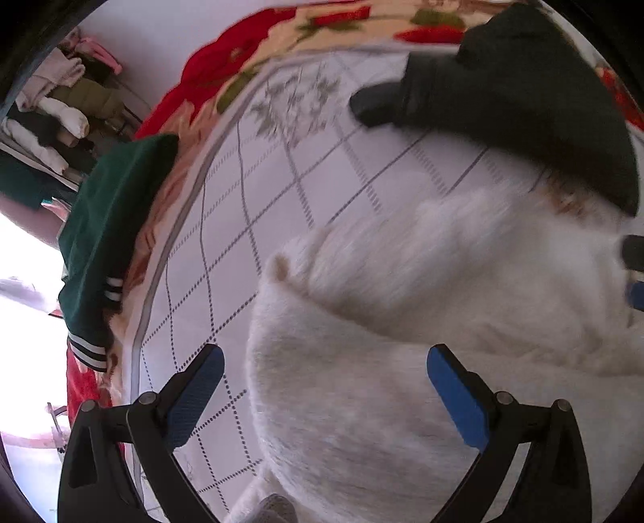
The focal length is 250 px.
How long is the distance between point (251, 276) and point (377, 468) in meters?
0.180

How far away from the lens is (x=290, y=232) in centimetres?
21.4

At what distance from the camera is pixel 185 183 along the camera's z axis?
0.962 ft

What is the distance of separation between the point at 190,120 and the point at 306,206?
35.2cm

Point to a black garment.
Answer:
[523, 101]

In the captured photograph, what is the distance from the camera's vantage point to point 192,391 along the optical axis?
2.95 inches

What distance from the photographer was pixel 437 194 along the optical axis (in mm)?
183

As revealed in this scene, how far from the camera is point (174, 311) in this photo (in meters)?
0.235

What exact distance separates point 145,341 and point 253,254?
0.186 metres

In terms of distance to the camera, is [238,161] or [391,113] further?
[238,161]

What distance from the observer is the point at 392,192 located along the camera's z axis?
0.194m

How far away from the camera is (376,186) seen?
0.657 feet

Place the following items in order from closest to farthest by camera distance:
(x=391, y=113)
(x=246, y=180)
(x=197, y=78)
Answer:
(x=391, y=113) < (x=246, y=180) < (x=197, y=78)

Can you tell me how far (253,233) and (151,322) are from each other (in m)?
0.170

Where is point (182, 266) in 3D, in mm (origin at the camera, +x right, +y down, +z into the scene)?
(-154, -8, 247)

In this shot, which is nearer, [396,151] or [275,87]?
[396,151]

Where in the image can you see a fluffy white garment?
(403, 362)

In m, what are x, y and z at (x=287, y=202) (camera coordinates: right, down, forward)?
(-0.030, -0.066, 0.224)

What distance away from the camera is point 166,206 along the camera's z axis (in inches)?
11.82
